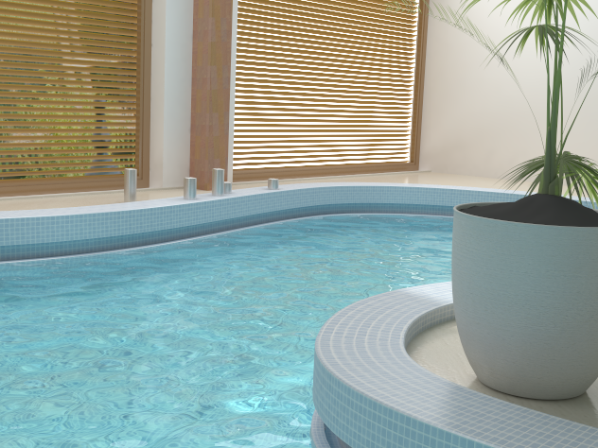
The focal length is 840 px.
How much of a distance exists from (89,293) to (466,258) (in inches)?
121

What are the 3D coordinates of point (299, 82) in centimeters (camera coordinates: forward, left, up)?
(1114, -1, 188)

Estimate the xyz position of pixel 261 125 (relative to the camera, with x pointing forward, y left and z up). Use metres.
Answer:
(10.72, 0.48, 1.26)

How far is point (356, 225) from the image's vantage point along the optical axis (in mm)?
8791

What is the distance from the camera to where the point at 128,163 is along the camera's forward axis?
923 centimetres

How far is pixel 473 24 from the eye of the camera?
12.3 m

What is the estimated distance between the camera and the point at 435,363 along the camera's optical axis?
3348mm

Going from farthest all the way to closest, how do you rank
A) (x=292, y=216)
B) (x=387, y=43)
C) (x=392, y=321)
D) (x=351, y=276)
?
(x=387, y=43) → (x=292, y=216) → (x=351, y=276) → (x=392, y=321)

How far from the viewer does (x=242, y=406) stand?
3.50 meters

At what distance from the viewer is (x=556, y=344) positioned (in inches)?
111

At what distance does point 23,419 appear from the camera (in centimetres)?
327

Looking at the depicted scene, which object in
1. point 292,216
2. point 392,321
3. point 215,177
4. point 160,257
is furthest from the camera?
point 292,216

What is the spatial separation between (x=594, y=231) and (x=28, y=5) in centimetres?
674

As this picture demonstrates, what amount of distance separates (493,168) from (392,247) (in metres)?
5.28

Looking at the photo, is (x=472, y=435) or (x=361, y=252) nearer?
(x=472, y=435)

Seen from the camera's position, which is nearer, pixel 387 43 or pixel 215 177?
pixel 215 177

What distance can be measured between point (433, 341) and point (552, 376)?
0.82 m

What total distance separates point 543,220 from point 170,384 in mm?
1804

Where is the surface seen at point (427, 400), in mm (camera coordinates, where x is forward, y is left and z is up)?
(2693, -412, -567)

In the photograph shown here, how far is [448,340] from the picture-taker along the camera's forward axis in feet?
12.1

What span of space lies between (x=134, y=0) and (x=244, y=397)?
645cm

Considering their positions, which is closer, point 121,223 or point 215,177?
point 121,223

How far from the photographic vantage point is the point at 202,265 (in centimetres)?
639
